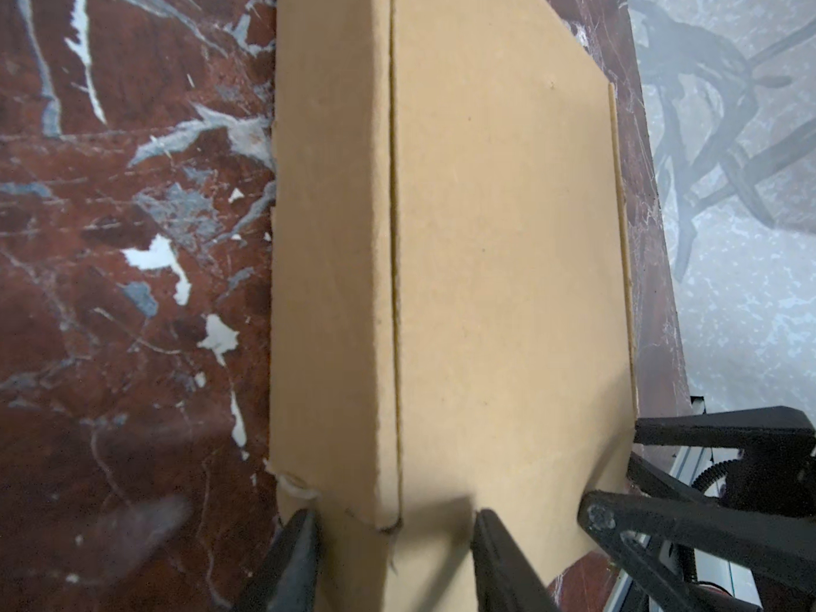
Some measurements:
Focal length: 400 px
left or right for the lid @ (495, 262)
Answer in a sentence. The lateral correction needed for the lid is to the right.
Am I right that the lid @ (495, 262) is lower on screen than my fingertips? No.
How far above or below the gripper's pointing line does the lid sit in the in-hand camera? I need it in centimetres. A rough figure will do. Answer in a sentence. In the gripper's frame, the lid sits relative to its pointing line, up or down, at 5 cm up.
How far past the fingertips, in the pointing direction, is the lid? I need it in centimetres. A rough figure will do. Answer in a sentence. To be level with the lid, the gripper must still advance 4 cm.
